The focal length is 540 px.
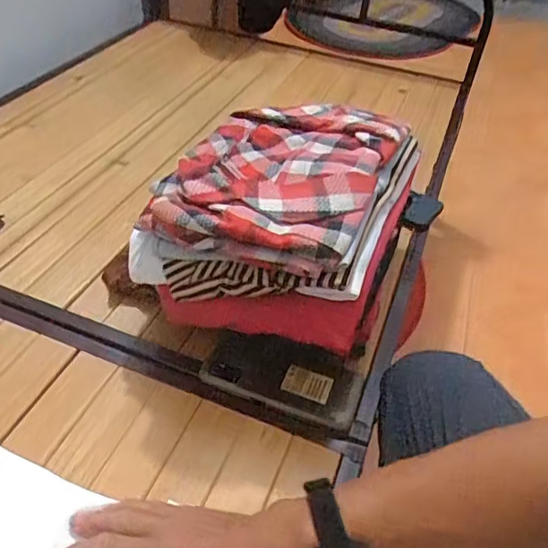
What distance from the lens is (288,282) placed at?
1.566ft

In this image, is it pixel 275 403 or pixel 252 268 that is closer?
pixel 252 268

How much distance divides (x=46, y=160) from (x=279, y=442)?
569mm

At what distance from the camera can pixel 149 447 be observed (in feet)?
1.698

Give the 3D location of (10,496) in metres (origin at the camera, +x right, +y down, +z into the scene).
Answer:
(-0.223, 0.188, 0.461)

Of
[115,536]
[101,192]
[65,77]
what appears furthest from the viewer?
[65,77]

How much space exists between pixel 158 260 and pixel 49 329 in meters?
0.175

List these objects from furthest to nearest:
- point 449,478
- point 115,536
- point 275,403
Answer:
1. point 275,403
2. point 115,536
3. point 449,478

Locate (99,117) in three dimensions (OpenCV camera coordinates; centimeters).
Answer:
(-36.0, -32.3, 110.4)

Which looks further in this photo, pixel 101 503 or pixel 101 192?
pixel 101 192

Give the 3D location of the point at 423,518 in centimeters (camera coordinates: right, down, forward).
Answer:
(9.9, 16.1, 36.5)

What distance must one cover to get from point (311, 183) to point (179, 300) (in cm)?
16.8

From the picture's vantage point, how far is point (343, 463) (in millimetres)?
526

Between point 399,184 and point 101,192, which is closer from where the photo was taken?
point 399,184

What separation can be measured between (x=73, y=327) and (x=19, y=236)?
0.192 m

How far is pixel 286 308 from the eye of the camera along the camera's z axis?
0.487m

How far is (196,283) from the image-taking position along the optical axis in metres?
0.506

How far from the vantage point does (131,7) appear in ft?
4.439

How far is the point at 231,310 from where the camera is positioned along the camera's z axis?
0.502 m

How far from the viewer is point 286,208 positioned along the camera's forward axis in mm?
488

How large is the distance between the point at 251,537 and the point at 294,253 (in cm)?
22.2

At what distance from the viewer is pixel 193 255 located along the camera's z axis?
0.503 m

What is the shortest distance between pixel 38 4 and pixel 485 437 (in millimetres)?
1507
